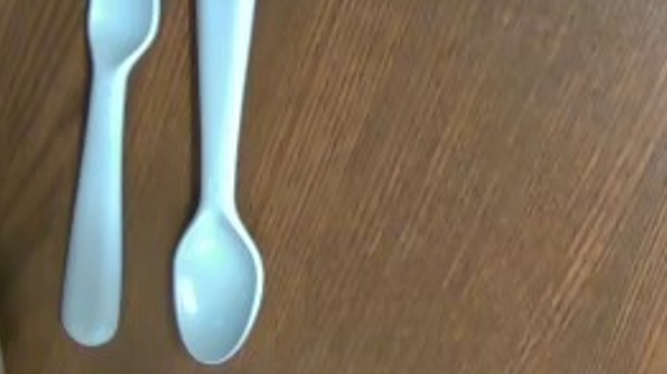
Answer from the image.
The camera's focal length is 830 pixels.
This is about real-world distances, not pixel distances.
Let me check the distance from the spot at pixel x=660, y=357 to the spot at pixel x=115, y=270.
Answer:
198 mm
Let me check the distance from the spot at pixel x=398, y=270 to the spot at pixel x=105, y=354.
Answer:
119 mm
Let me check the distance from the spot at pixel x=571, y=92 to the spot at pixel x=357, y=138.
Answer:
75 mm
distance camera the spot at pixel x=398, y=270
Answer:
294 mm
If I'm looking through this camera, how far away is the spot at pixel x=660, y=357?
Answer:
280 mm
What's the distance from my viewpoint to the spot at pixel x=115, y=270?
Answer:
311 mm
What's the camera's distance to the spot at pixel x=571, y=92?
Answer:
273 mm
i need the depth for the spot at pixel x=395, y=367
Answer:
300 mm
